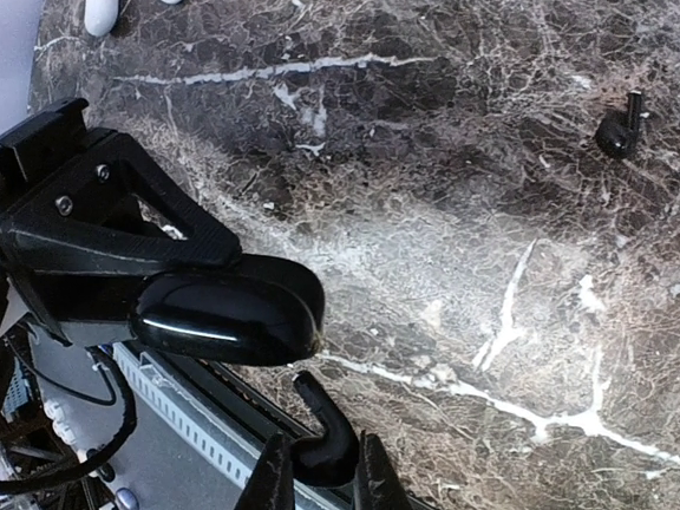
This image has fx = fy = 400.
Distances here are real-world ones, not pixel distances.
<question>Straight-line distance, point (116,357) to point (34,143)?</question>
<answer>34.3 centimetres.</answer>
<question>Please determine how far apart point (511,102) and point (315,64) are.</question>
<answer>10.5 centimetres.</answer>
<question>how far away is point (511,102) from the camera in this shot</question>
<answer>16.0 centimetres.</answer>
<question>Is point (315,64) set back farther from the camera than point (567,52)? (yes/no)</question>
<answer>Yes.</answer>
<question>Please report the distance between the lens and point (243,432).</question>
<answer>30.6 centimetres.</answer>
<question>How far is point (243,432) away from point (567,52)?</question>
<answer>33.6 centimetres.</answer>
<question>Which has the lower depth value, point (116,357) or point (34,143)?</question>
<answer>Point (34,143).</answer>
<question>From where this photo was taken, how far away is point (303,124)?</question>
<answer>21.4 centimetres.</answer>
